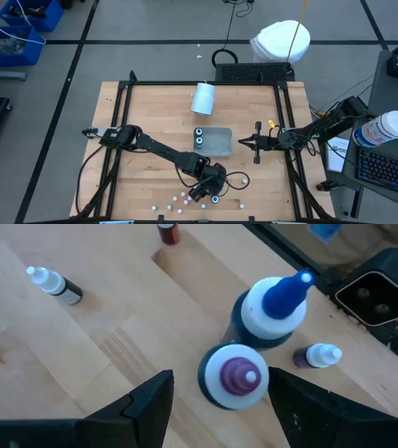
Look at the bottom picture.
Is the separation between the blue-tipped bottle at [274, 308] and the tool tip below 2.1 cm? Reply YES or NO.
NO.
